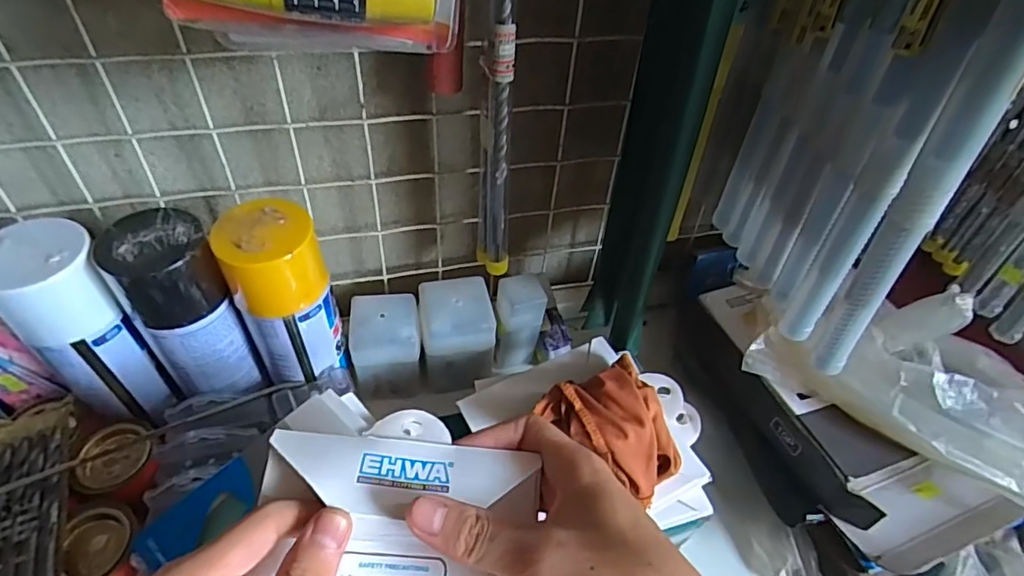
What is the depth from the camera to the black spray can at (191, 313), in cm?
39.2
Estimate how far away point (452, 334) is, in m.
0.468
